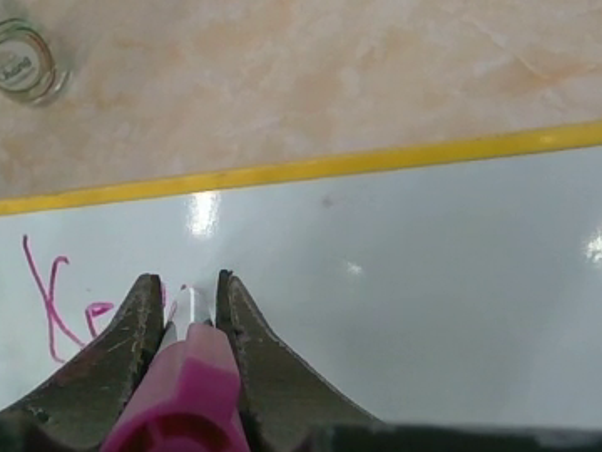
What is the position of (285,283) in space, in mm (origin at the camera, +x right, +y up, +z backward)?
(-5, -17, -200)

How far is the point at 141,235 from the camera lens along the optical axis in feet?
0.70

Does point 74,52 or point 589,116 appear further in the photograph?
point 74,52

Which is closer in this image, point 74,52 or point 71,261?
point 71,261

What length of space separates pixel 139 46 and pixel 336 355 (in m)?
0.41

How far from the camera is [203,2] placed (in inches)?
20.89

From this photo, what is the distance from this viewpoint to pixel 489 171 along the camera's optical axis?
0.18 meters

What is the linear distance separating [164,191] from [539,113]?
27.0 cm

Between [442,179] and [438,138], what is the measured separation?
240 millimetres

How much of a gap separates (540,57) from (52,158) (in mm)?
362

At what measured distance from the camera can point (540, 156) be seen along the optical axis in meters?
0.17

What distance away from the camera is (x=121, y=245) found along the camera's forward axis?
0.708 feet

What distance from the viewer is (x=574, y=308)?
0.18m

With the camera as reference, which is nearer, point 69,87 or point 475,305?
point 475,305

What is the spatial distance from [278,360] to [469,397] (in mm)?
107

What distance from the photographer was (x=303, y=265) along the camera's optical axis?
0.20 metres

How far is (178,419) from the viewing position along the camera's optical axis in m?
0.07

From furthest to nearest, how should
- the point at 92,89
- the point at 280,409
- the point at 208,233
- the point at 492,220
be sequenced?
the point at 92,89
the point at 208,233
the point at 492,220
the point at 280,409

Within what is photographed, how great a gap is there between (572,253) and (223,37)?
387 millimetres

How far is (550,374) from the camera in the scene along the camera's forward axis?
182 millimetres

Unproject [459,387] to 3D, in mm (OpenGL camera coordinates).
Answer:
(43, -44, -190)

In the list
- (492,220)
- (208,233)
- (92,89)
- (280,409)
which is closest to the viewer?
(280,409)

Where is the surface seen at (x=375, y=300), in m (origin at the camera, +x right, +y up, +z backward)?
(0.021, -0.021, -0.192)
